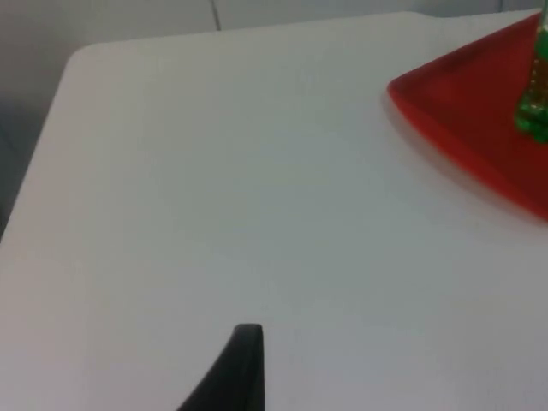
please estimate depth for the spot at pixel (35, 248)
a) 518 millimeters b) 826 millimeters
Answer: a) 518 millimeters
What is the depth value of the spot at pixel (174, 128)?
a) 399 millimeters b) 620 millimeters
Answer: b) 620 millimeters
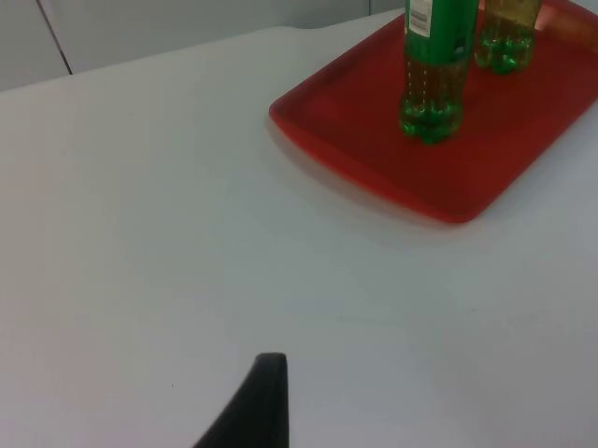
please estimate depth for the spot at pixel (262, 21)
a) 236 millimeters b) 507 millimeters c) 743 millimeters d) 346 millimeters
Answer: c) 743 millimeters
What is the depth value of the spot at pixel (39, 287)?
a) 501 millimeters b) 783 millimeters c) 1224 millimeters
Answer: a) 501 millimeters
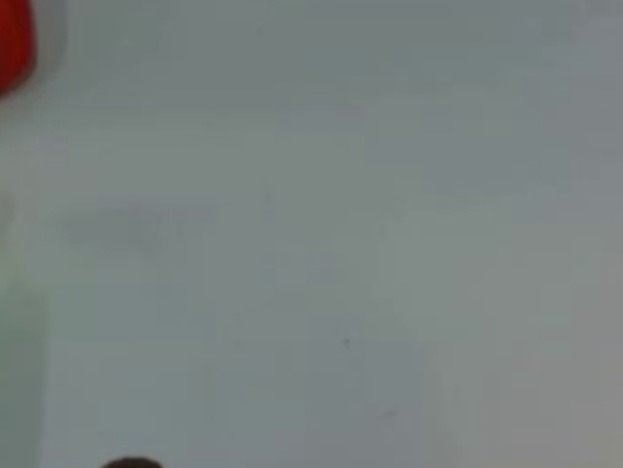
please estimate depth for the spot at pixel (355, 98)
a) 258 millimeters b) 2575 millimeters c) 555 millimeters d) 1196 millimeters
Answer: c) 555 millimeters
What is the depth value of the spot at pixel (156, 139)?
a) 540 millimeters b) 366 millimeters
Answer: a) 540 millimeters
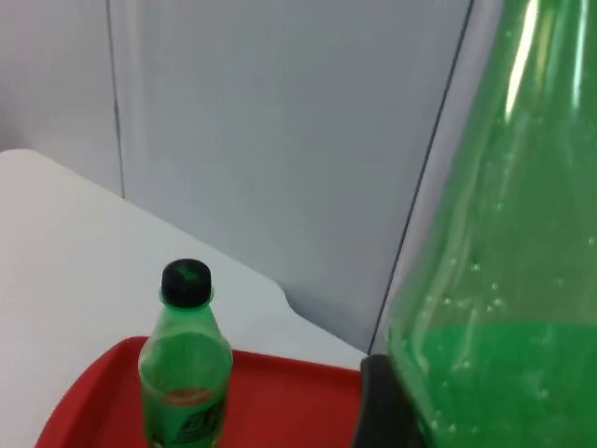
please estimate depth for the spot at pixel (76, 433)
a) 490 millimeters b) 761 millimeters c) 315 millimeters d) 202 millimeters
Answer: a) 490 millimeters
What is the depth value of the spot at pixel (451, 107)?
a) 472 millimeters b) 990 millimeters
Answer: a) 472 millimeters
